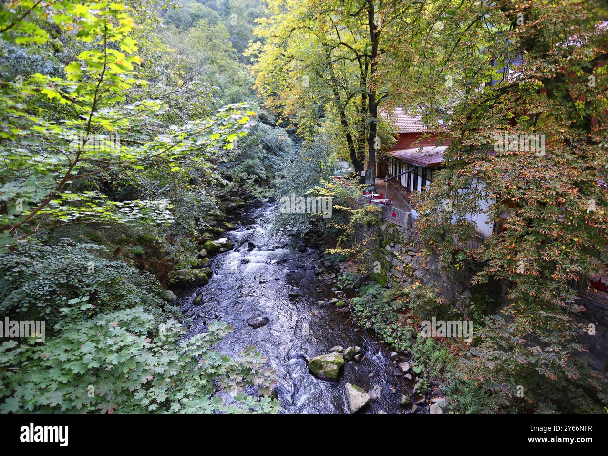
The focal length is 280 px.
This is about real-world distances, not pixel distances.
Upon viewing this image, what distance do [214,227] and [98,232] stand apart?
8.88 m

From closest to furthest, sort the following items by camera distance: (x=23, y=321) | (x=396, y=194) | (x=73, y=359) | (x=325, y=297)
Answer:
(x=73, y=359)
(x=23, y=321)
(x=325, y=297)
(x=396, y=194)

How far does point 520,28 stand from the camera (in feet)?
15.4

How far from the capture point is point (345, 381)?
7276mm

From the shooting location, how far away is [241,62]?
121 feet

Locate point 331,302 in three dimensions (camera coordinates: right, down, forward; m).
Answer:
(1.05, 2.86, 10.62)

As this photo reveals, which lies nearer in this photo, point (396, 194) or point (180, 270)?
point (180, 270)

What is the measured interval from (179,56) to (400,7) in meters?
16.3

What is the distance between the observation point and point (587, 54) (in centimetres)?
415

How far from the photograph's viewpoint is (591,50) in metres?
4.03

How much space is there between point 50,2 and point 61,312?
4.49m

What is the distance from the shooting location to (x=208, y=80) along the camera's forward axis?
19.7m

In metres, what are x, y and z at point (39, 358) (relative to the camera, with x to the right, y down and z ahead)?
(-3.41, 1.68, 3.61)

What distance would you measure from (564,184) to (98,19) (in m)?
6.28

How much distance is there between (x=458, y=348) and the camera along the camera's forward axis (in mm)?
7212

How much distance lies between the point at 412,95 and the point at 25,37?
694 cm

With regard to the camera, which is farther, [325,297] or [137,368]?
[325,297]

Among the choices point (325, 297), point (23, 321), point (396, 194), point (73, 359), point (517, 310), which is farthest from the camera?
point (396, 194)

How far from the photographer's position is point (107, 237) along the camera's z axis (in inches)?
335

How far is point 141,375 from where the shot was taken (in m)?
3.92

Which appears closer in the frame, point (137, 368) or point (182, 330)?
point (137, 368)

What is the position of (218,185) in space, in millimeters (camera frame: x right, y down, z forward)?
(-4866, -2409, 15901)

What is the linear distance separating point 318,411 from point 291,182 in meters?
10.3
